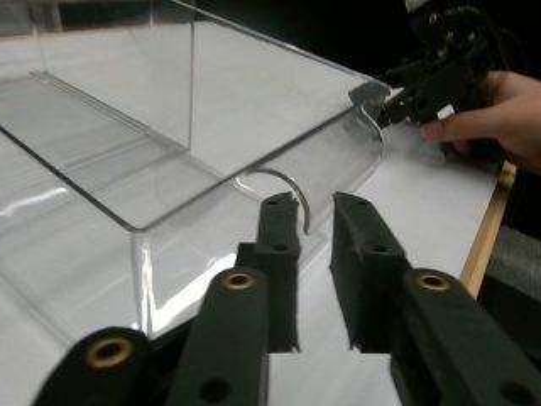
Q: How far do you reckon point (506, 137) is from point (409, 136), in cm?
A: 9.7 cm
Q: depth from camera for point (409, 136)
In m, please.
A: 0.379 m
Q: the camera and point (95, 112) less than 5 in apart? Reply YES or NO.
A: NO
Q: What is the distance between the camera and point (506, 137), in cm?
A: 29.6 cm
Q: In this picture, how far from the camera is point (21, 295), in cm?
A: 16.9 cm
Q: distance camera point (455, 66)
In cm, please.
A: 29.0 cm
